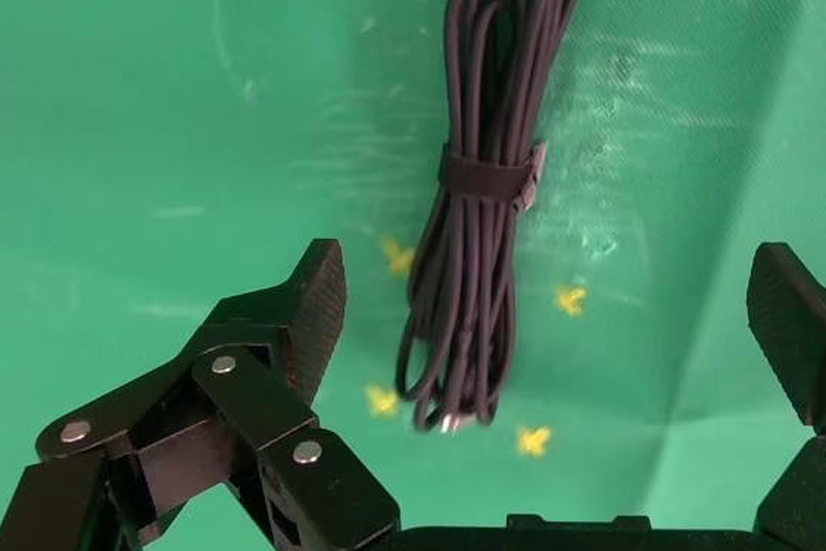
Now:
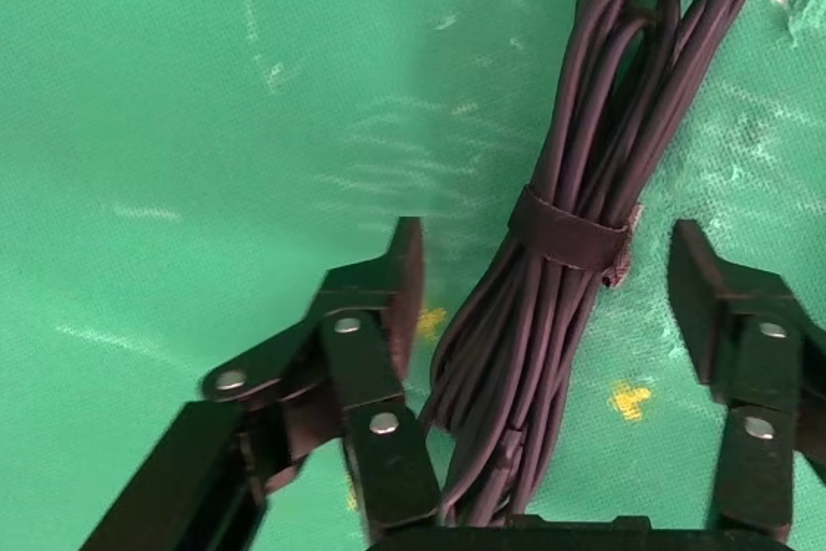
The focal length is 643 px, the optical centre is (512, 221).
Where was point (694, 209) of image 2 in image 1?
[589, 139]
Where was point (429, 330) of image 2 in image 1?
[403, 265]
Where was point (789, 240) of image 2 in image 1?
[672, 152]
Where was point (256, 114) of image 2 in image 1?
[241, 121]
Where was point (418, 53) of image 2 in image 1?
[352, 52]
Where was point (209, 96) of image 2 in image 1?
[203, 113]
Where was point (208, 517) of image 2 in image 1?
on the gripper
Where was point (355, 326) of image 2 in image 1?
on the gripper
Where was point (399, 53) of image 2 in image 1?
[337, 55]
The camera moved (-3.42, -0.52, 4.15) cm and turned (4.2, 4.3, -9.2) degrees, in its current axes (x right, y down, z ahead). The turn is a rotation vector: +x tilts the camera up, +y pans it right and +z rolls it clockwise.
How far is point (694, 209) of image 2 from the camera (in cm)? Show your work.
In image 1: (589, 139)
Lens distortion: small
With the camera's turn undone = (589, 139) rotated by (-4.2, -4.3, 9.2) degrees = (548, 196)
Shift in x = 548 − 694 = -146 px
Pixels from centre = 548 − 512 = 36 px
Depth = (focal length × move right − pixels from centre × move ahead) / shift = (643 × (-3.42) − 36 × 4.15) / (-146) = (-2199.06 − 149.4) / (-146) = -2348.46 / (-146) = 16.1 cm
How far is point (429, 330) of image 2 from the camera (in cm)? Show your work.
In image 1: (403, 265)
Lens distortion: small
With the camera's turn undone = (403, 265) rotated by (-4.2, -4.3, 9.2) degrees = (342, 291)
Shift in x = 342 − 429 = -87 px
Pixels from centre = 342 − 512 = -170 px
Depth = (focal length × move right − pixels from centre × move ahead) / shift = (643 × (-3.42) − (-170) × 4.15) / (-87) = (-2199.06 − (-705.5)) / (-87) = -1493.56 / (-87) = 17.2 cm
